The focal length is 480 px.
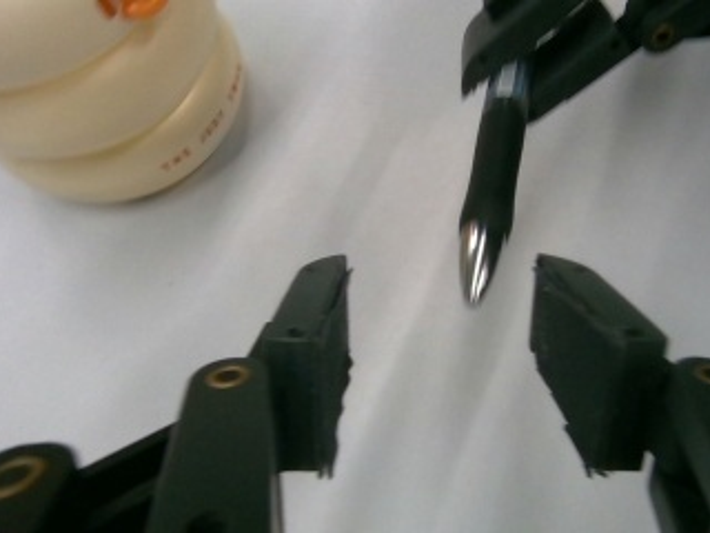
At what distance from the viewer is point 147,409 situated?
0.576 feet

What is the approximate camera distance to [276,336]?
0.075 metres

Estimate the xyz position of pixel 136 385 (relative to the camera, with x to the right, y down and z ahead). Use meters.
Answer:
(-0.078, 0.043, 0.178)

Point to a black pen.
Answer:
[493,176]

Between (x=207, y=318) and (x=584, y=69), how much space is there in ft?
0.492

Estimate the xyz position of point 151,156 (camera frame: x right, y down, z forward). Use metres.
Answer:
(-0.071, -0.039, 0.174)

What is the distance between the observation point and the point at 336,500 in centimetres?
16.1

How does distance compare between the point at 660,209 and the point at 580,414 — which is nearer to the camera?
the point at 580,414

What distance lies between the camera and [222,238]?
0.194 metres

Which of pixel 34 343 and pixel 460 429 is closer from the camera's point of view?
pixel 460 429

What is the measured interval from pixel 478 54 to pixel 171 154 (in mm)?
113

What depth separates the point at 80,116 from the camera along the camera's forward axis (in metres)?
0.147

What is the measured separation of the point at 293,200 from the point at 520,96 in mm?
99

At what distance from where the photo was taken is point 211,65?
0.576 feet

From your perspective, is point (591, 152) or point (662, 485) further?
point (591, 152)

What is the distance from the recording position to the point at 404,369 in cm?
17.2

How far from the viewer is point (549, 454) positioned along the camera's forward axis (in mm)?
159
